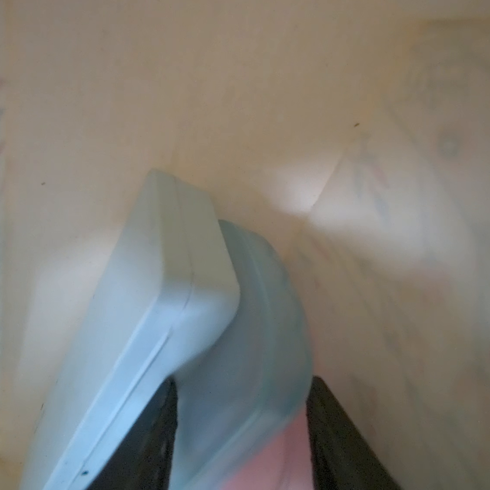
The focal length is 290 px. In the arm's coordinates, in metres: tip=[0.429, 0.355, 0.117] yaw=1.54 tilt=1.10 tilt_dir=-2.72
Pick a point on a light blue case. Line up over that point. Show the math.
Light blue case: pixel (148, 329)
Going straight down, the gripper lands at: (244, 395)
Offset right in the picture ≈ -0.005 m
Offset up in the picture ≈ 0.016 m
Picture right, in the arm's axes = (cos(yaw), sin(yaw)) = (cos(1.54), sin(1.54)) = (0.031, 1.000)
Picture up, in the arm's axes = (-sin(yaw), cos(yaw)) = (-1.000, 0.031)
Move = offset right × picture right + offset up × picture up = -0.005 × (0.031, 1.000) + 0.016 × (-1.000, 0.031) = (-0.016, -0.005) m
New position = tip + move = (0.429, 0.355) + (-0.016, -0.005) = (0.413, 0.350) m
Length of the move = √((-0.016)² + (-0.005)²) = 0.017 m
Already lined up (within 0.02 m)? 0.017 < 0.02, so yes
